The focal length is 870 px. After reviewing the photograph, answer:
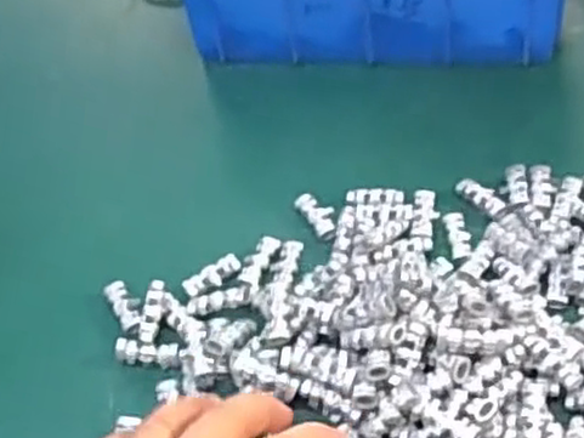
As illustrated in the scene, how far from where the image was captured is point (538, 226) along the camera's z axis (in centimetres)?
42.2

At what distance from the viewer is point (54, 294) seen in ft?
1.482

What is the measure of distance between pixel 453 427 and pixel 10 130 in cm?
32.5

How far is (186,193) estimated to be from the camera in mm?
488

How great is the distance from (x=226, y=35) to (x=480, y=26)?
152 mm

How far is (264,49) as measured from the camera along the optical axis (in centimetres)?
54.1

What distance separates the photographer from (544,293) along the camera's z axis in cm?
39.9

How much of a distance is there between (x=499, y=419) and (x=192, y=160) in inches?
9.44

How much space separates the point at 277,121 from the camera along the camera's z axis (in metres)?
0.521

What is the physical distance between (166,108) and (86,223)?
0.303 ft

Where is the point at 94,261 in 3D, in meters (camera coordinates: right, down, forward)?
(-0.099, 0.023, 0.461)

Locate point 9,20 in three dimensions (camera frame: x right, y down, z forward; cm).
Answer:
(-18.5, -13.2, 61.6)

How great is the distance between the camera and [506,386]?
0.356m

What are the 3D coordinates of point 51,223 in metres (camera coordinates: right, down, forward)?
(-0.126, 0.004, 0.483)

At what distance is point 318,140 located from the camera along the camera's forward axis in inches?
20.12

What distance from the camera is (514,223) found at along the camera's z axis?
0.426 meters
